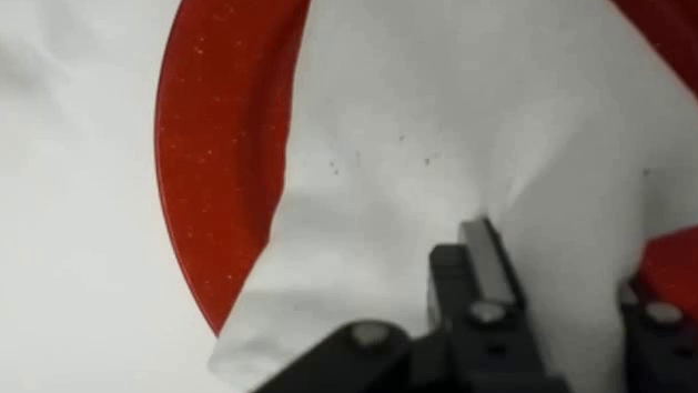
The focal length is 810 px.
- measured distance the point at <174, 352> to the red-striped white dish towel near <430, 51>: 28.3 centimetres
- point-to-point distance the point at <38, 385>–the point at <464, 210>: 36.6 centimetres
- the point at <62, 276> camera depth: 42.9 centimetres
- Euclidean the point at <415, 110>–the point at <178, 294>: 25.3 centimetres
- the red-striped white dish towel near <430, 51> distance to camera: 17.9 centimetres
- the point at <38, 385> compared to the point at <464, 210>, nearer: the point at <464, 210>
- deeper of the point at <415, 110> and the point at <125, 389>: the point at <125, 389>
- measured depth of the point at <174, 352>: 41.7 centimetres
